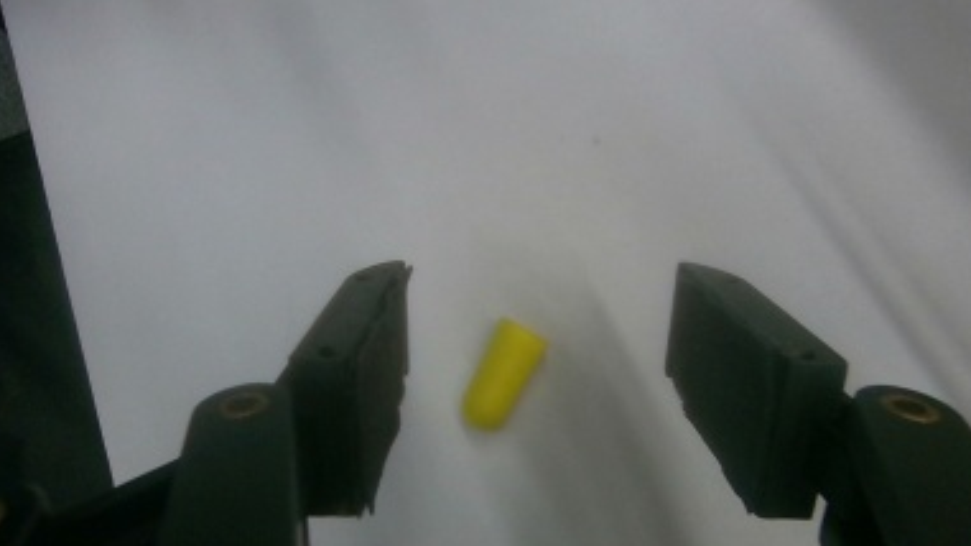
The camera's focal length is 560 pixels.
The estimated length of the small yellow foam earplug is 1.0 inches.
The small yellow foam earplug is approximately 0.4 inches in width.
The range from the camera to the small yellow foam earplug is 4.8 inches.
